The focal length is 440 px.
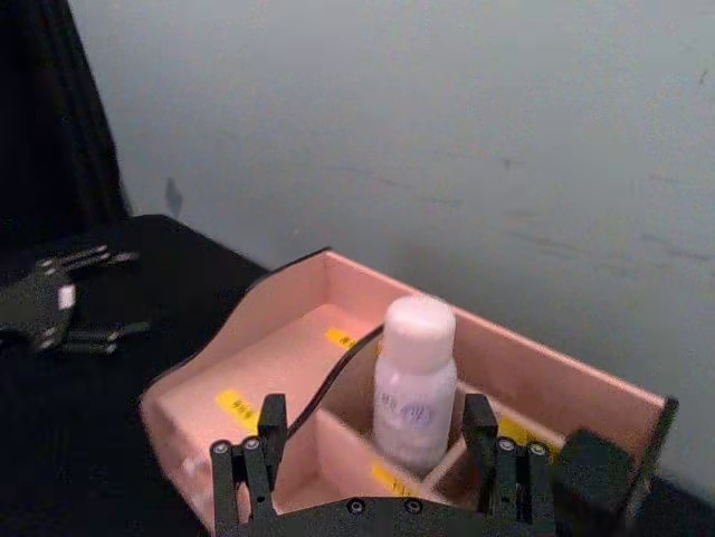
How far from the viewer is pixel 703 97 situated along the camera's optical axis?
252 mm

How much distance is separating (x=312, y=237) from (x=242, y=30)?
249 mm

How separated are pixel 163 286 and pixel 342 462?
0.433m

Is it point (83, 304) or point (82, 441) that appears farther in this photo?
point (83, 304)

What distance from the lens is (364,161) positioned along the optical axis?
44.8 cm

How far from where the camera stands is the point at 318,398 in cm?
27.5

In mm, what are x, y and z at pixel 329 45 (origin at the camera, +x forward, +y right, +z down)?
(420, -25, -215)

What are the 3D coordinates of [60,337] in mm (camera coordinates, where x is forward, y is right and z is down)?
(316, -213, 50)

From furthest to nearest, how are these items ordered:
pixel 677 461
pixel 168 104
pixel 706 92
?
pixel 168 104 → pixel 677 461 → pixel 706 92

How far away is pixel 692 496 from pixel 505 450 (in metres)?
0.308

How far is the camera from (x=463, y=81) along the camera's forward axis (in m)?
0.345

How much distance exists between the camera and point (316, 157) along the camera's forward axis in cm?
49.4

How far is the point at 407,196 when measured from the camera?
1.405ft

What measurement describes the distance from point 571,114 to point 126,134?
795 millimetres

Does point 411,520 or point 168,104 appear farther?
point 168,104

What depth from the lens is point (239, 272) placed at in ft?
2.118

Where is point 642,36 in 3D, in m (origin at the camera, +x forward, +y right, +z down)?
(0.259, 0.171, -0.138)

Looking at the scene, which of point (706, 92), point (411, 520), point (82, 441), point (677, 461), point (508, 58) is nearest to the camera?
point (411, 520)

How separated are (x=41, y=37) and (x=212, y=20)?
0.444 meters

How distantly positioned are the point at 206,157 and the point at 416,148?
386 mm

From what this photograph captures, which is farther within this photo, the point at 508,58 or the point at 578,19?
the point at 508,58

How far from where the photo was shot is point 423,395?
21.8cm

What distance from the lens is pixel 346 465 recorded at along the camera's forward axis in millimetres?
270
